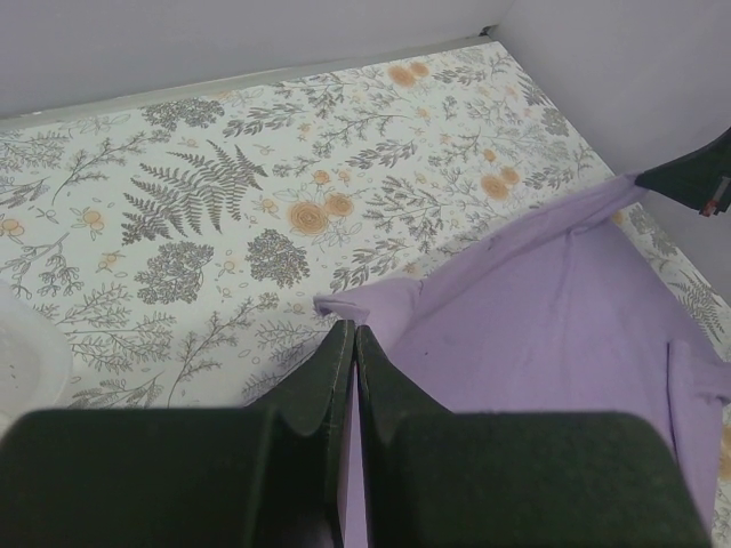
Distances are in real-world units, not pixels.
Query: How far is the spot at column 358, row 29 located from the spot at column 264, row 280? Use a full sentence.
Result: Measured point to point, the spot at column 358, row 29 and the spot at column 264, row 280 are 386 millimeters apart.
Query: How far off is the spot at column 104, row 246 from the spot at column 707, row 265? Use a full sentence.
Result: The distance of the spot at column 707, row 265 from the spot at column 104, row 246 is about 772 millimeters.
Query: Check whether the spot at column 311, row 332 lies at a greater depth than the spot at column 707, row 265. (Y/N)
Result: N
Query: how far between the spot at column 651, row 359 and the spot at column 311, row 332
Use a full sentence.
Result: A straight line from the spot at column 651, row 359 to the spot at column 311, row 332 would be 413 millimeters long.
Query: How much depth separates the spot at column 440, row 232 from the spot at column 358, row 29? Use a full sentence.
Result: The depth offset of the spot at column 358, row 29 relative to the spot at column 440, row 232 is 79 millimeters.
